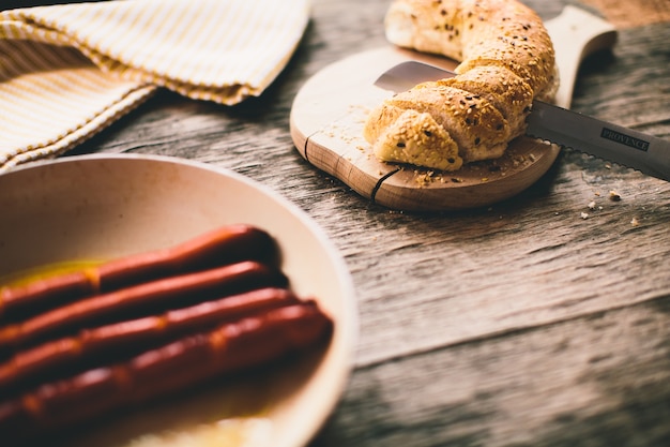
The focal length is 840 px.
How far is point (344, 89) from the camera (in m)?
0.625
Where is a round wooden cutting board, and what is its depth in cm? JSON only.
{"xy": [422, 187], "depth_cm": 53.1}
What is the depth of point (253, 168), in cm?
58.0
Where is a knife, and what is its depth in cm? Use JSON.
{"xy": [561, 125], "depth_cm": 54.6}
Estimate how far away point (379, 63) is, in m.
0.660
